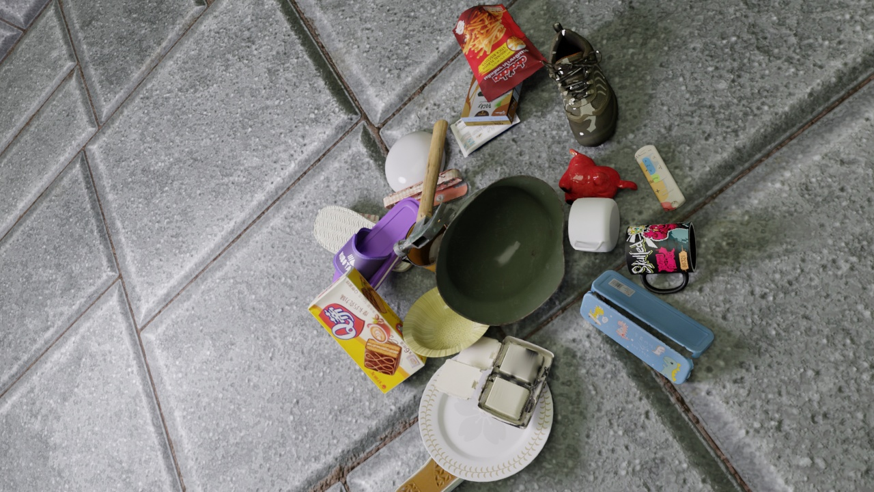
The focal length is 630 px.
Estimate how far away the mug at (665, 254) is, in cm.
103.2
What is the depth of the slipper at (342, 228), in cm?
135.8
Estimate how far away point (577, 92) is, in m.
1.09
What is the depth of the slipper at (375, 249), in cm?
126.0
